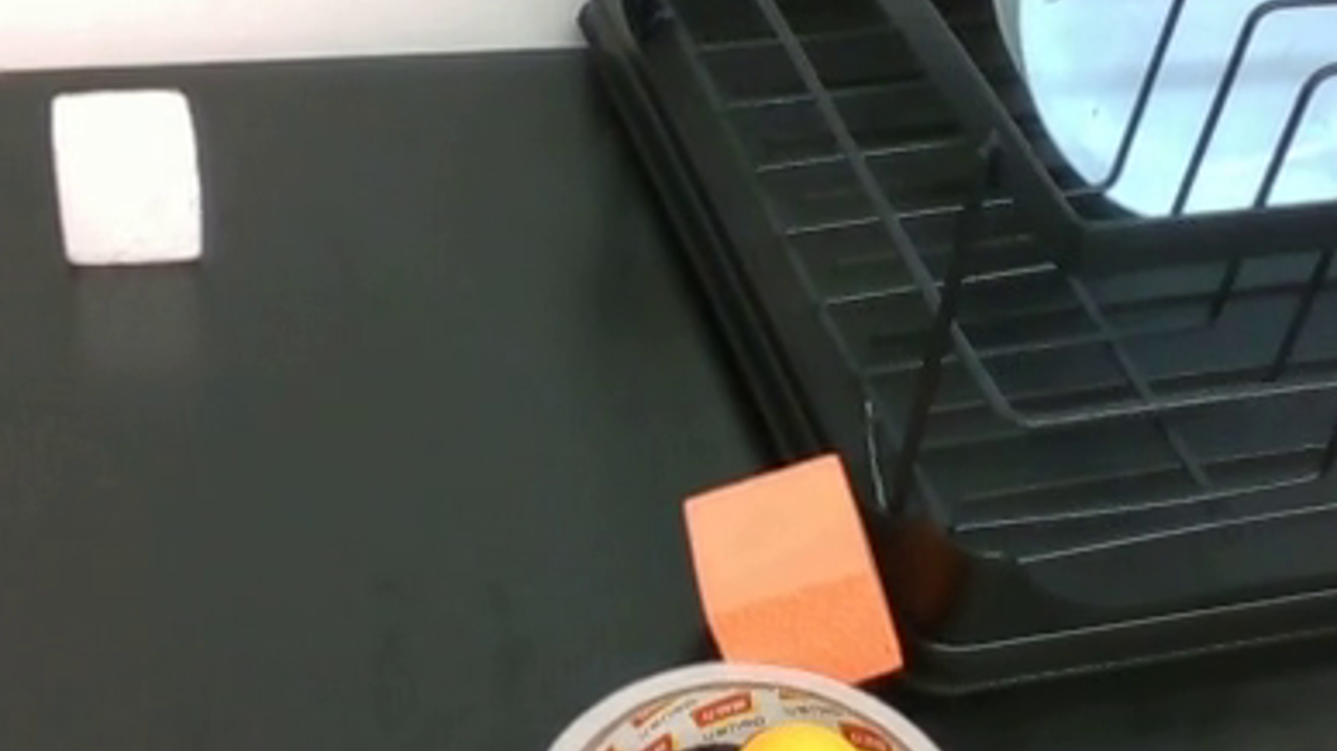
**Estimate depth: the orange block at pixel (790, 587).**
465 mm

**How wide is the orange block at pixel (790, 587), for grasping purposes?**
39 mm

